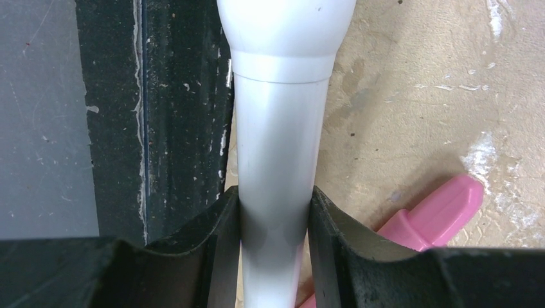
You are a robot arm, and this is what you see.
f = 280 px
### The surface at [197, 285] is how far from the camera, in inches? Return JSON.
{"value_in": 3}

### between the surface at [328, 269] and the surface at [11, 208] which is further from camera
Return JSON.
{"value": "surface at [11, 208]"}

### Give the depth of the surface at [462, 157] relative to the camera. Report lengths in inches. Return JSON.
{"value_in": 6}

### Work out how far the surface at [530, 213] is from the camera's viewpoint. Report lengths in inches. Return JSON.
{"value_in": 6}

